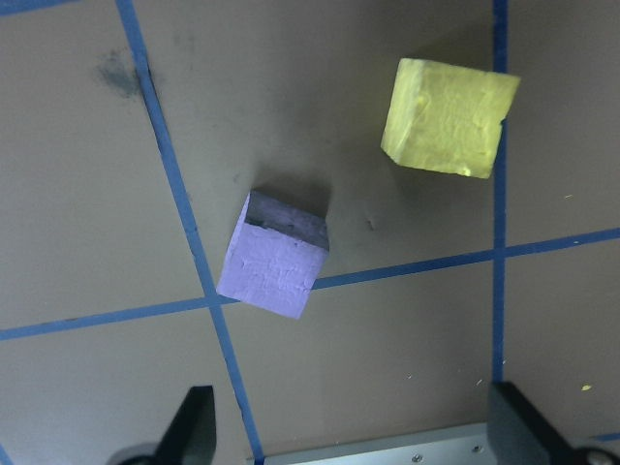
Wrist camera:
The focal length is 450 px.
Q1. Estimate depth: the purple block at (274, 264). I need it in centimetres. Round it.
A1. 30 cm

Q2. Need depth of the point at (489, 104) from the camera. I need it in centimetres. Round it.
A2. 26 cm

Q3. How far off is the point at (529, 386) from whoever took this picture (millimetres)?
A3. 428 mm

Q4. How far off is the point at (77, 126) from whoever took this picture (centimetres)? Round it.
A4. 31 cm

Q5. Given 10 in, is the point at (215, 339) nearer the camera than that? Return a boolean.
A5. False

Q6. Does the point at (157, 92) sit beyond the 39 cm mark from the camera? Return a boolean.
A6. False

